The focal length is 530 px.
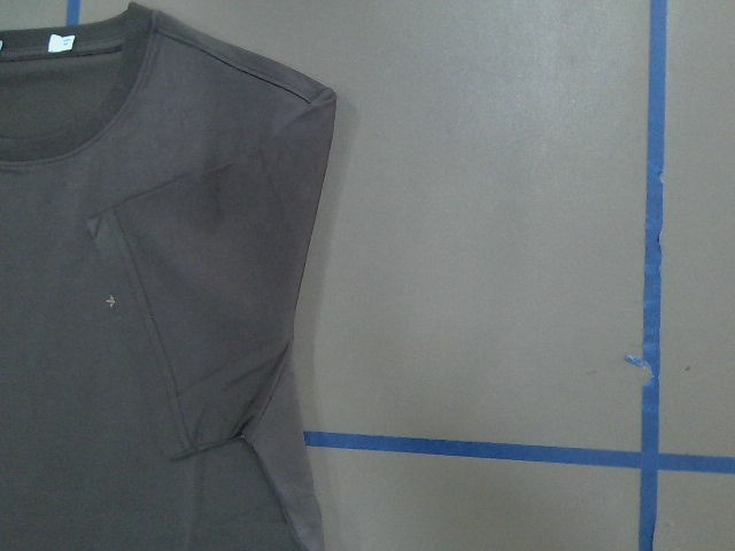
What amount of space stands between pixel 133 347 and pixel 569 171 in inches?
12.21

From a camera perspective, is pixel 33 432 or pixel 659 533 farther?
pixel 33 432

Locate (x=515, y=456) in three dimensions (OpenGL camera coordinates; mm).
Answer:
(91, -114, -332)

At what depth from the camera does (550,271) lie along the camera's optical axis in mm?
335

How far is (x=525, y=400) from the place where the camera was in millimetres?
333

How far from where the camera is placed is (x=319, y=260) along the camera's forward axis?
0.353 metres

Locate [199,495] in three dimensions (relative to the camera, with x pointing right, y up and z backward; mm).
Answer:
(-112, -146, -350)

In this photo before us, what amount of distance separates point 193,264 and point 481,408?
0.697 ft

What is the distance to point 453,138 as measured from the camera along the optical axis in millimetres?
346

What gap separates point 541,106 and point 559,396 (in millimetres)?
184

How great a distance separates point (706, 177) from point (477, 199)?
14.0 cm

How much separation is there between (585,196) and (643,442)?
0.509 feet

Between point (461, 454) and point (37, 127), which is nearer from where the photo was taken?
point (461, 454)

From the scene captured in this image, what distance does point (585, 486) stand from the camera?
1.069 ft

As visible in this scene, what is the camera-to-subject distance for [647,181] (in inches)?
13.01

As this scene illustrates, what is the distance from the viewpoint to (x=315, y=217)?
35.4 centimetres

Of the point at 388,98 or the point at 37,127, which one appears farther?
the point at 37,127

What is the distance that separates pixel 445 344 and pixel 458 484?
88mm

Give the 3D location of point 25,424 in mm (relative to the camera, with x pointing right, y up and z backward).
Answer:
(-239, -105, -369)

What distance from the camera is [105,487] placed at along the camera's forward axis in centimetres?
35.8

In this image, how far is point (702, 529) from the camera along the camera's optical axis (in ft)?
1.040
